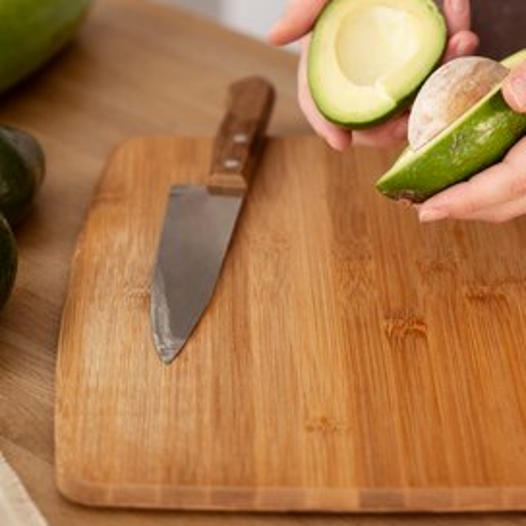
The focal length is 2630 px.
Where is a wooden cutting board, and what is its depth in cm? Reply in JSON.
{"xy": [364, 352], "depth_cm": 133.9}
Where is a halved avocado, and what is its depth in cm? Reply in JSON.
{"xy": [461, 146], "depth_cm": 132.3}
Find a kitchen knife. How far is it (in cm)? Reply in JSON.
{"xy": [205, 219], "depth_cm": 145.1}
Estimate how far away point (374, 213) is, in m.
1.466
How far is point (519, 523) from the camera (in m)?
1.247
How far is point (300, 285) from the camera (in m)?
1.393
